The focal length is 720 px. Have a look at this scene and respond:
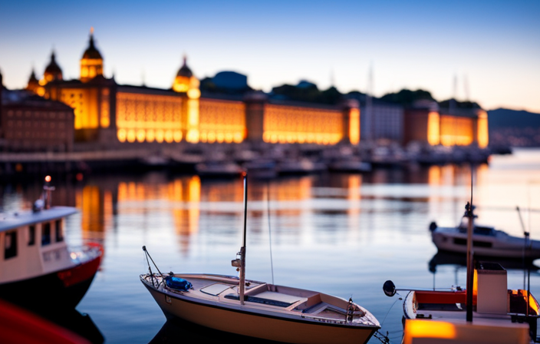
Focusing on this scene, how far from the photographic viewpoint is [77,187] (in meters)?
59.2

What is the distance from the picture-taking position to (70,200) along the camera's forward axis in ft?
158

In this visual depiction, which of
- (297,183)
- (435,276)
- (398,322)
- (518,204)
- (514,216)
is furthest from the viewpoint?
(297,183)

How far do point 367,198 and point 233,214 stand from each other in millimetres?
16681

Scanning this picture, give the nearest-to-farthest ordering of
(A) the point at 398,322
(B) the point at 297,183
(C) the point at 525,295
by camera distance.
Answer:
(C) the point at 525,295 → (A) the point at 398,322 → (B) the point at 297,183

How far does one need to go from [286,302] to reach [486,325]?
4.14 metres

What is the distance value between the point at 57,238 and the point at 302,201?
34.8 metres

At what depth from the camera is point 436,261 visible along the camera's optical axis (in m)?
24.5

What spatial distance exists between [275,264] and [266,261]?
0.52m

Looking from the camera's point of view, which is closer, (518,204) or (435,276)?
(435,276)

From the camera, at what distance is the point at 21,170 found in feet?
238

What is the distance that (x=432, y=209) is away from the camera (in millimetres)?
46062

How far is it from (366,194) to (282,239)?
30.1 metres

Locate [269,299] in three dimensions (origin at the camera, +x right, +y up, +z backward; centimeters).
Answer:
(-1, -236, -1330)

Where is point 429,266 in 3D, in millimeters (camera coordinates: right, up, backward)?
(5218, -3091, -23500)

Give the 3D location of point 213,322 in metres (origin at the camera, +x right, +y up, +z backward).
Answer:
(-1.03, -2.75, -13.13)

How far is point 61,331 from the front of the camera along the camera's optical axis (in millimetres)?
2545

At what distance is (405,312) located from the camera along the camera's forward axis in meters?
11.5

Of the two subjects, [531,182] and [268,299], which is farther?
[531,182]

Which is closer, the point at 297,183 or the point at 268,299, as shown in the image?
the point at 268,299

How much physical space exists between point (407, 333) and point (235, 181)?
6504 cm

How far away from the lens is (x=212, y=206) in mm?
45875

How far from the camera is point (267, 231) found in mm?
32500
